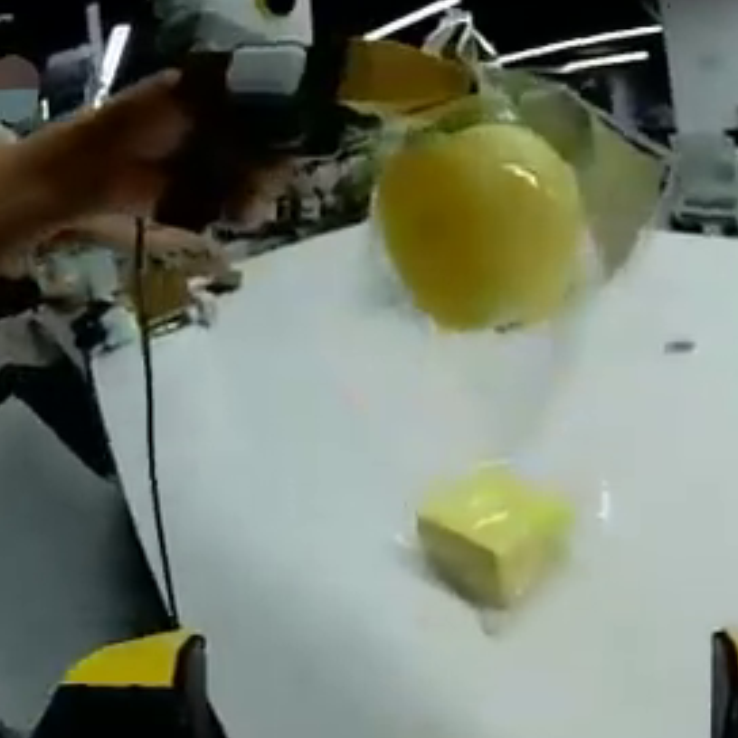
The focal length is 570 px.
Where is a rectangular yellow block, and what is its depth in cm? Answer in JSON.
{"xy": [495, 533], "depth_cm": 34.7}
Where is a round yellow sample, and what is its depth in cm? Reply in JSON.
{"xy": [478, 207], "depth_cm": 18.1}
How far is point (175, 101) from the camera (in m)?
0.215
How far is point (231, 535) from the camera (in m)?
0.457
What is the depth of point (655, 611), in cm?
31.3
